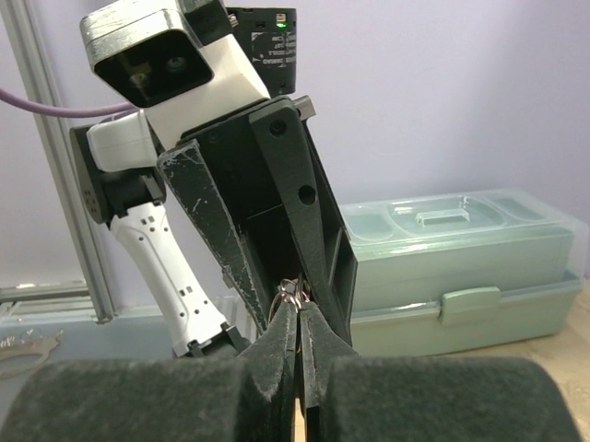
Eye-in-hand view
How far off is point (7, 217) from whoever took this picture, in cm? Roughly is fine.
84cm
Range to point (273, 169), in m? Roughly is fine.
0.18m
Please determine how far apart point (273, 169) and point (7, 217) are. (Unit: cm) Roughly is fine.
88cm
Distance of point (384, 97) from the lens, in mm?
688mm
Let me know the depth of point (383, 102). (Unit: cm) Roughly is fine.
69cm
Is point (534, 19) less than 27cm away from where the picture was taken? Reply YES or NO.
NO
